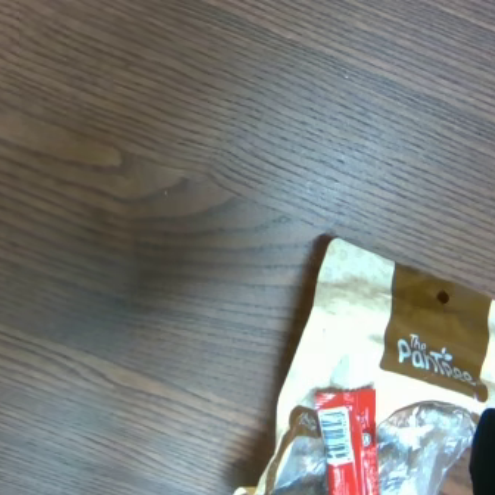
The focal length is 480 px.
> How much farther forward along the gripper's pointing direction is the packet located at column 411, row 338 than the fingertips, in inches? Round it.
6 in.
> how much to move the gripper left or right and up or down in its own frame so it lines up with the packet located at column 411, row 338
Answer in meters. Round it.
0.11 m to the right, then 0.08 m down.
